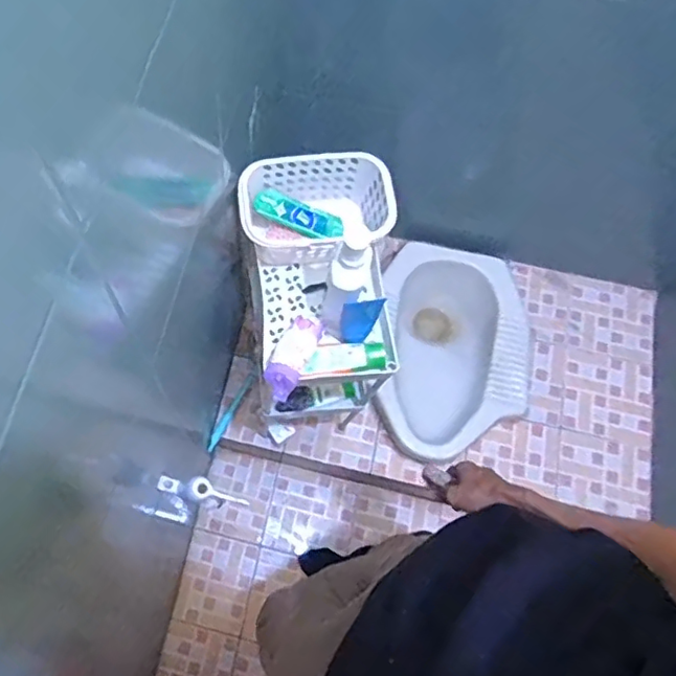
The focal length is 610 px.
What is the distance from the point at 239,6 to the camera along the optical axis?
3.488 ft

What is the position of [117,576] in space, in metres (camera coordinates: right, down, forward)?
(-0.514, 0.551, 1.352)

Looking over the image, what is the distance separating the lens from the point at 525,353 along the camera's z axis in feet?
5.129

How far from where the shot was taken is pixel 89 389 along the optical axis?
1.376 m

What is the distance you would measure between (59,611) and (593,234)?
152.7 cm

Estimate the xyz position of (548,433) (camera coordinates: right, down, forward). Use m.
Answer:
(0.472, 0.220, 1.514)

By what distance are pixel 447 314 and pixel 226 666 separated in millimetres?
1012

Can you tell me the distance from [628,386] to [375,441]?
62.1 centimetres

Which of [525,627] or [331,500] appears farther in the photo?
[331,500]

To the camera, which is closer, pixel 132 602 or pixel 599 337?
pixel 132 602

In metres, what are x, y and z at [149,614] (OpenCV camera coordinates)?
(-0.446, 0.645, 1.377)

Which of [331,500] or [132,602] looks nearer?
[132,602]

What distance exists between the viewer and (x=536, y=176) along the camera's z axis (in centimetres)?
150.9

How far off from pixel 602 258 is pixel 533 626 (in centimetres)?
135.3

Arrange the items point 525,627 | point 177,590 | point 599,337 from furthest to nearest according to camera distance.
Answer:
point 599,337, point 177,590, point 525,627

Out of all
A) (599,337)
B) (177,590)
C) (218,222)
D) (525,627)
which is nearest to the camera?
(525,627)

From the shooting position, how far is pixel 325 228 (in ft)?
3.343

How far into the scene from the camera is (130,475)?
1418 millimetres

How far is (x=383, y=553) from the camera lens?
4.280 ft

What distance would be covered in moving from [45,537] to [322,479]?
0.668 metres

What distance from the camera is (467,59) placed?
118.0cm

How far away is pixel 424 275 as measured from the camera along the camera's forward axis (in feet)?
5.293

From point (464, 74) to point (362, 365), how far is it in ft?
2.168
